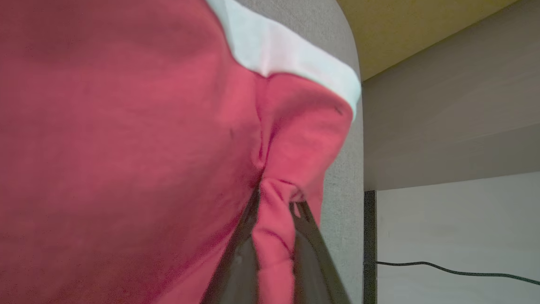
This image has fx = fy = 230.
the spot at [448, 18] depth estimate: 14.3 inches
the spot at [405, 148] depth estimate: 17.5 inches
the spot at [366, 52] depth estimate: 17.6 inches
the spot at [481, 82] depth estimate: 14.2 inches
